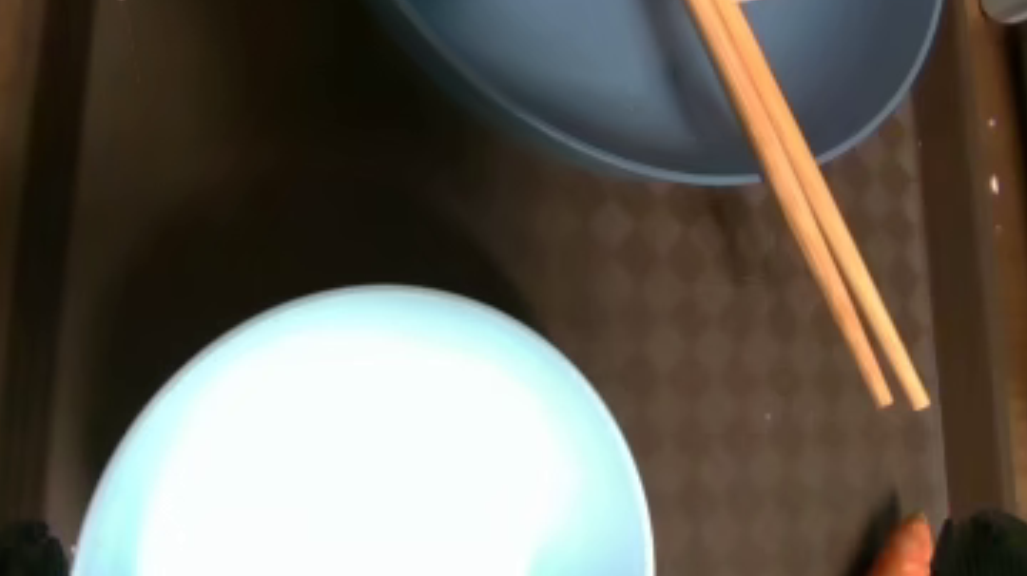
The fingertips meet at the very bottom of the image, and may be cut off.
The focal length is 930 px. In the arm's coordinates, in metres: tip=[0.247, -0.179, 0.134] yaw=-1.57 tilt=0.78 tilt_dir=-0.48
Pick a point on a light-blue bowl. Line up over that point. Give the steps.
Light-blue bowl: pixel (366, 563)
Spot straight below the gripper: (249, 498)
Error right in the picture ≈ 0.029 m
Error up in the picture ≈ -0.016 m
Picture right, in the arm's axes = (cos(yaw), sin(yaw)) = (cos(-1.57), sin(-1.57)) = (0.001, -1.000)
Picture up, in the arm's axes = (-sin(yaw), cos(yaw)) = (1.000, 0.001)
Move = error right * picture right + error up * picture up = 0.029 * (0.001, -1.000) + (-0.016) * (1.000, 0.001) = (-0.016, -0.029) m
New position = tip + move = (0.247, -0.179) + (-0.016, -0.029) = (0.231, -0.208) m
Distance to move = sqrt((-0.016)^2 + (-0.029)^2) = 0.033 m
Lined up already (within 0.02 m)? 0.033 >= 0.02, so no
